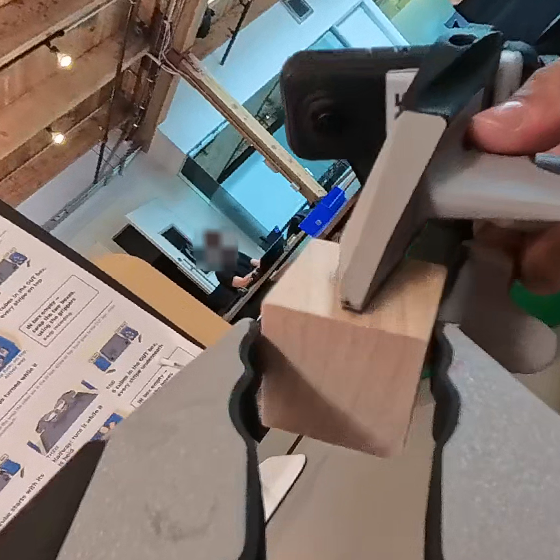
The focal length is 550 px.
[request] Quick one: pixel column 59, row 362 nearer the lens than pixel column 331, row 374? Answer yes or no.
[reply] no
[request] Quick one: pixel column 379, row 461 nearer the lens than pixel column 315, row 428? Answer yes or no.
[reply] no
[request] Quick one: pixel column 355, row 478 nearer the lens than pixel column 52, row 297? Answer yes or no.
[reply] yes
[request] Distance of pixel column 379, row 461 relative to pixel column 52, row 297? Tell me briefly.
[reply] ~396 mm
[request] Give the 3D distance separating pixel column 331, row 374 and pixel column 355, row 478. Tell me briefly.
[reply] About 407 mm, straight-line.
